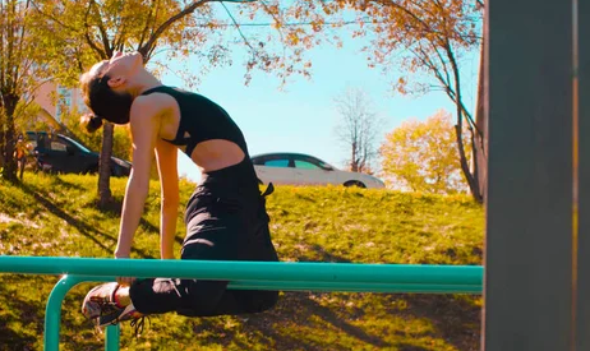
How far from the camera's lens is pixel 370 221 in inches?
544

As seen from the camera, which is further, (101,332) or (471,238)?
(471,238)

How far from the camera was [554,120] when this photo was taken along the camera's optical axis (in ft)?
3.10

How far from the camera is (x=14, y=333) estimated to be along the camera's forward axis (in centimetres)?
1040

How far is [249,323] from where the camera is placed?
11063mm

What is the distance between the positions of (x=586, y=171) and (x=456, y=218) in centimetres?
1328

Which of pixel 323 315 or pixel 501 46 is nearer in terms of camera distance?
pixel 501 46

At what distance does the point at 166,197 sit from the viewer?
2.83 m

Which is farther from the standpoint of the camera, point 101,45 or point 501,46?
point 101,45

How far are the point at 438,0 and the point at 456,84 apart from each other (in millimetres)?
1348

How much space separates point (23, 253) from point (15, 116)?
3101mm

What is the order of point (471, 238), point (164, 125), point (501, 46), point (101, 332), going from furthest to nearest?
1. point (471, 238)
2. point (101, 332)
3. point (164, 125)
4. point (501, 46)

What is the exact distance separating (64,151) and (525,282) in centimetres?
1811

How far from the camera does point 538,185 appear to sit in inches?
36.9

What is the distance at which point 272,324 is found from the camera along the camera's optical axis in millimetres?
11043

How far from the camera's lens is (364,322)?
11174mm

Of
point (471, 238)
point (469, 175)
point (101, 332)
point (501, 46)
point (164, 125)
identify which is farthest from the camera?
point (469, 175)

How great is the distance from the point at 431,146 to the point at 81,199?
73.5ft

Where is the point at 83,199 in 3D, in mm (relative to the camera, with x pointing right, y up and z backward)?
(-3210, -369, -14171)

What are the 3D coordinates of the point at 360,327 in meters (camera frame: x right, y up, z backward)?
(0.78, -1.79, -11.04)

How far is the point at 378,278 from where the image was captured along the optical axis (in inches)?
69.8

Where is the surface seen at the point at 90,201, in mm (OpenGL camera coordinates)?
(-3091, -385, -14071)

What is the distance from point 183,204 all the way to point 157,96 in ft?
37.5
